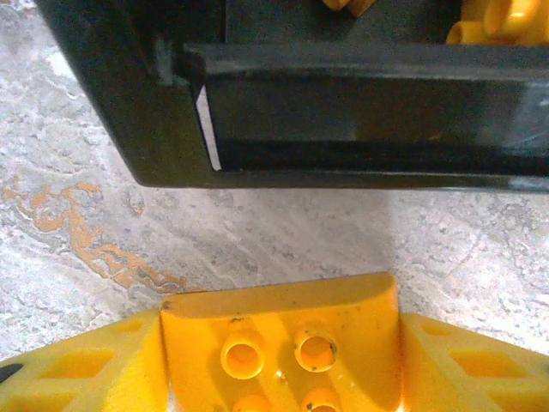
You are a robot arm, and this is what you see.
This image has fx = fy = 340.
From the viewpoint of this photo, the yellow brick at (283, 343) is 78 mm away.
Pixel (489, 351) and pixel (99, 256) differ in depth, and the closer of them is pixel (489, 351).
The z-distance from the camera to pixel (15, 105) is 90 mm.
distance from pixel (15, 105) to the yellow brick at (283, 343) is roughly 94 mm
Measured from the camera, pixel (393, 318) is 82 mm away.
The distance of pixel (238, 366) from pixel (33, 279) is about 65 mm.
